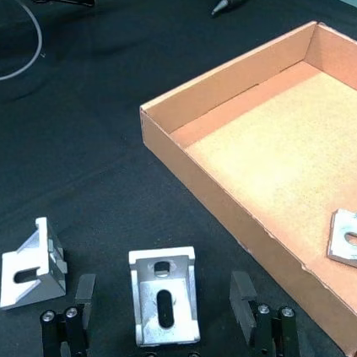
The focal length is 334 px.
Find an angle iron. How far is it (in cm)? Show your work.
Position in the image: (163, 306)
Opposite edges: (161, 249), (168, 344)
Size in pixels = sqrt((168 - 161)^2 + (344 - 249)^2) = 95 px
Actual size ≈ 5.4 cm
Depth = focal length * actual size / size in pixels = 334 * 5.4 / 95 = 19.0 cm
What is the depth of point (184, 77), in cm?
33.6
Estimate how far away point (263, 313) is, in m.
0.133
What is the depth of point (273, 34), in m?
0.375
